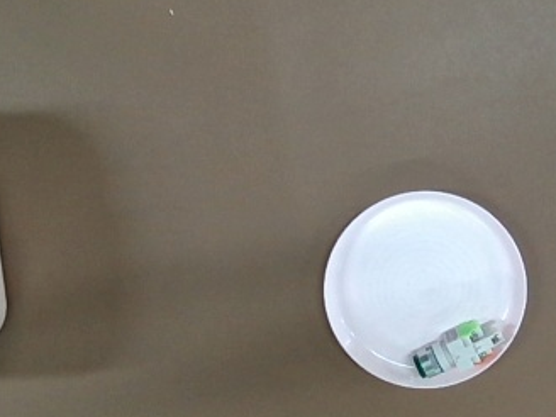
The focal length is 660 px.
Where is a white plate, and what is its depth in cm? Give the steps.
Position in the image: (426, 263)
Edges: (324, 289), (526, 289)
Apparent span = 526 - 324 = 202 px
Physical span ≈ 18.5 cm
Depth = focal length · physical span / apparent span = 660 · 18.5 / 202 = 60.4 cm
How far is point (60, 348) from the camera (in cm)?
64.1
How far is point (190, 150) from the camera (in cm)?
60.5
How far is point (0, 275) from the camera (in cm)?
62.0
